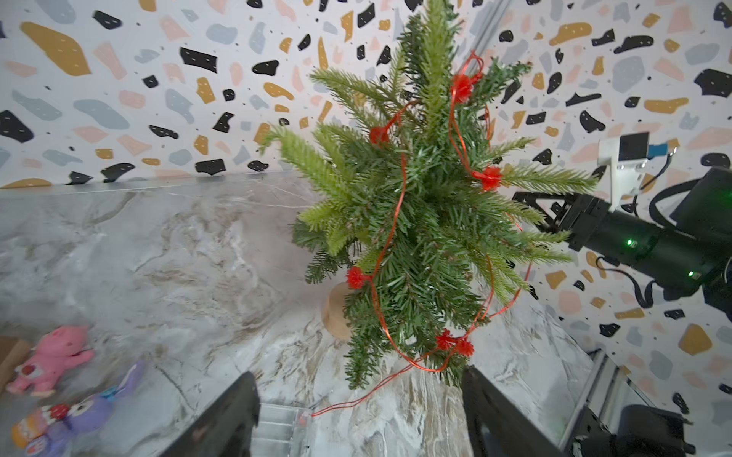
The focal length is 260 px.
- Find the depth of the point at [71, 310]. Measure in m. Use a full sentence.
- In camera coordinates, the point at [71, 310] has a depth of 0.317 m.
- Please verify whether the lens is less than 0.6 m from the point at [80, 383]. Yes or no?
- Yes
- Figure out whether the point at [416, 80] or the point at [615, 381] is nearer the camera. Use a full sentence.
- Between the point at [615, 381] and the point at [416, 80], the one more in the foreground is the point at [416, 80].
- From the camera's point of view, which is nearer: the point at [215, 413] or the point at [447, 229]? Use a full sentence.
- Of the point at [447, 229] and the point at [215, 413], the one nearer the lens is the point at [215, 413].
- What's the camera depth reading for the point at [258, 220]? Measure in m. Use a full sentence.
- The point at [258, 220] appears at a camera distance of 0.509 m.
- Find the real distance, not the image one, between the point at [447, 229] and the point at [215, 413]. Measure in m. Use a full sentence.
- The segment joining the point at [447, 229] and the point at [215, 413] has a length of 0.218 m.
